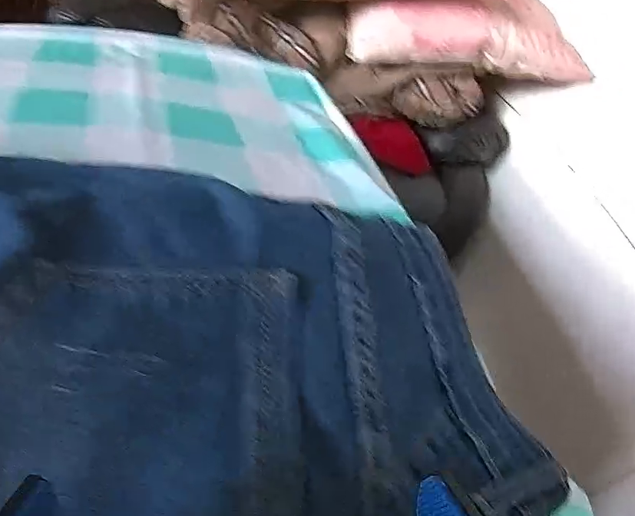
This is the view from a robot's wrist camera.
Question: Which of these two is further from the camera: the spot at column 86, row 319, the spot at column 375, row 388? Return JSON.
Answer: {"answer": "spot at column 375, row 388"}

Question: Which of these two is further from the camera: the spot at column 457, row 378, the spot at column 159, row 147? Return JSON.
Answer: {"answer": "spot at column 159, row 147"}

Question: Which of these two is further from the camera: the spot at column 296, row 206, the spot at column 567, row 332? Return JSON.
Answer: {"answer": "spot at column 567, row 332"}

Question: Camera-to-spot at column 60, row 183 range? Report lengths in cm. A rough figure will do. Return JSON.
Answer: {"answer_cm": 19}

